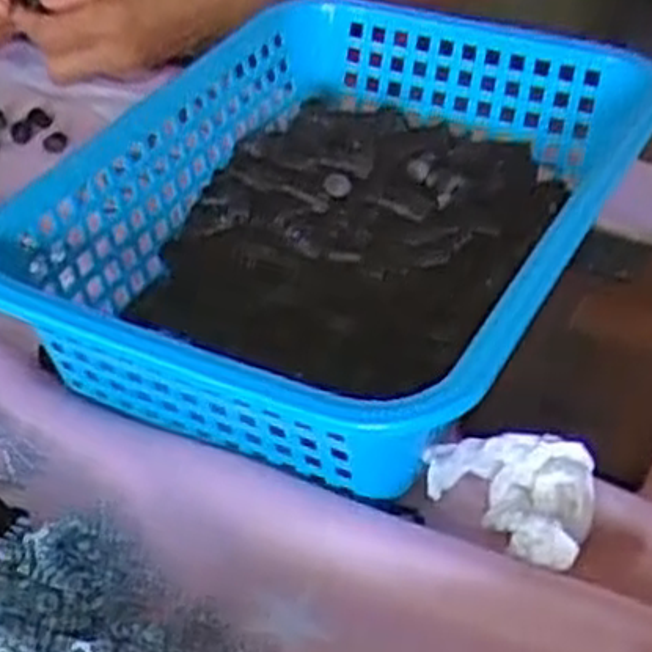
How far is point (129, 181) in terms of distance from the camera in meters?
0.517

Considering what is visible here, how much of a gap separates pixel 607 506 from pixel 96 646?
0.195m

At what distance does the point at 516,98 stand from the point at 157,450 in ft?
0.936

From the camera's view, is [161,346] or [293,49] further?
[293,49]

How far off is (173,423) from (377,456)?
0.306ft

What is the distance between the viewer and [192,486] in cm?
44.4

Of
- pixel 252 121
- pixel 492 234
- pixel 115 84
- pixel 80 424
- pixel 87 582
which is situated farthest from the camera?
pixel 115 84

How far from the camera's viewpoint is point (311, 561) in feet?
1.365

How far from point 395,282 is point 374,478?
0.115 metres

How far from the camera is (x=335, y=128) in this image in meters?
0.581

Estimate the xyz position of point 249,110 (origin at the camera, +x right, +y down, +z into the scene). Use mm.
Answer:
(-41, -114, 602)

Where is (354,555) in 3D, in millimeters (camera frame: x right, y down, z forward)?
(11, 85, 414)

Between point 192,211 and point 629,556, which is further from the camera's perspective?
point 192,211

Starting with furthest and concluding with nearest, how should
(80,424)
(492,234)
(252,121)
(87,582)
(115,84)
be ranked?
(115,84) → (252,121) → (492,234) → (80,424) → (87,582)

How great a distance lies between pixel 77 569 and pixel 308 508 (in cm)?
9.0

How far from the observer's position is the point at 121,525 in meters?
0.436

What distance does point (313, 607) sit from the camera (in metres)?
0.405

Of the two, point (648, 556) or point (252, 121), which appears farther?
point (252, 121)

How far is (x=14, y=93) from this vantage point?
715 mm

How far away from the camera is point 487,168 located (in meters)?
0.582

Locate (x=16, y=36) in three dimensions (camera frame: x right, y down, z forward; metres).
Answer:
(-0.199, -0.186, 0.726)

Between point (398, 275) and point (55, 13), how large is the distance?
328mm

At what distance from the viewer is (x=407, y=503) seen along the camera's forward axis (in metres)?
0.438
